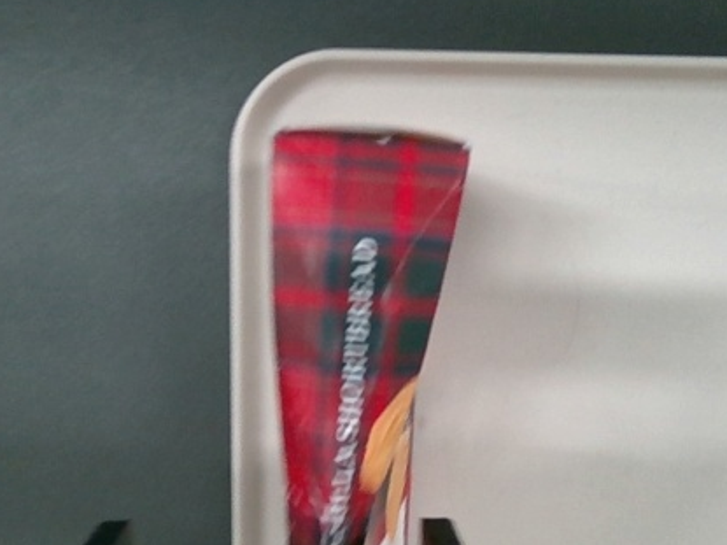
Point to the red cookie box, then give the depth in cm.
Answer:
[359,297], 13.7 cm

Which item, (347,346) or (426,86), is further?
(426,86)

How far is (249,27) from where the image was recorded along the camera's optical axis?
0.776 feet

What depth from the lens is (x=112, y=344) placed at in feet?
0.806

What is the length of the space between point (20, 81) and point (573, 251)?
203 millimetres

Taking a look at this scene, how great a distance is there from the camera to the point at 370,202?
13.6 cm

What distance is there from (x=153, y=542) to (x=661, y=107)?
0.803 ft

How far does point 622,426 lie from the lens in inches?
9.91

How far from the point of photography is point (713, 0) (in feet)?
0.790

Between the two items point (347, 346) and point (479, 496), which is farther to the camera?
point (479, 496)

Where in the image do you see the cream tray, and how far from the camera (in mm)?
(666, 333), 249 mm

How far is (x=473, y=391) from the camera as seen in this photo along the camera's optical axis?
0.249 metres

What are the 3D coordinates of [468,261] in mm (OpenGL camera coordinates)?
(37, 3, -244)

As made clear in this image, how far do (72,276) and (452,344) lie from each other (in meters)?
0.141

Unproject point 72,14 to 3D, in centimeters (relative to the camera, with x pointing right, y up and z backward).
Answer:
(-10.0, 8.8, -23.4)

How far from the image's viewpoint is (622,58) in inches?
9.35

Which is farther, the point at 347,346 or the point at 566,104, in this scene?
the point at 566,104

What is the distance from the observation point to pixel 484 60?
0.235m
